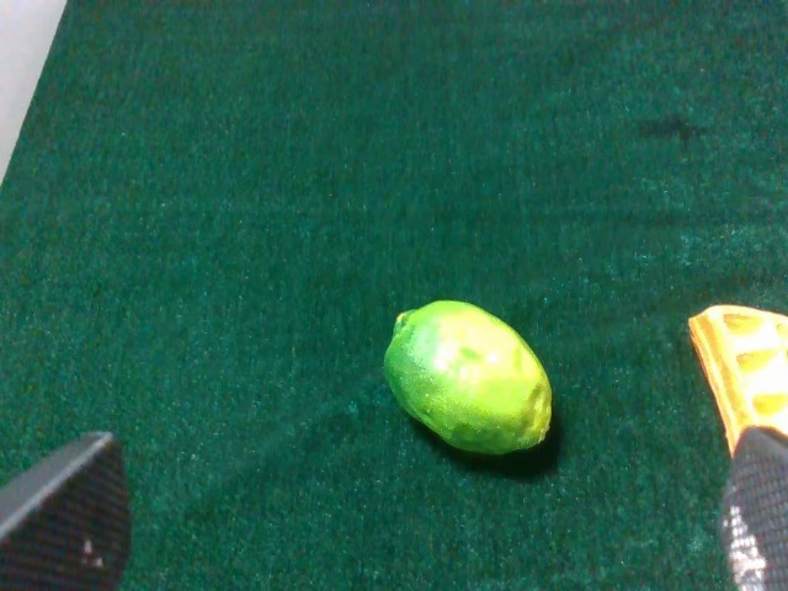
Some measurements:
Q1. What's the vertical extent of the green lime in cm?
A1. Around 5.9 centimeters

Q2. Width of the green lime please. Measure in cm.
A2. Around 6.0 centimeters

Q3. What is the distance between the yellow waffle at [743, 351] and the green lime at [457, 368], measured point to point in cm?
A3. Around 14.4 centimeters

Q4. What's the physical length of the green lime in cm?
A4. Around 8.9 centimeters

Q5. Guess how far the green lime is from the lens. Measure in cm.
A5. Around 33.3 centimeters

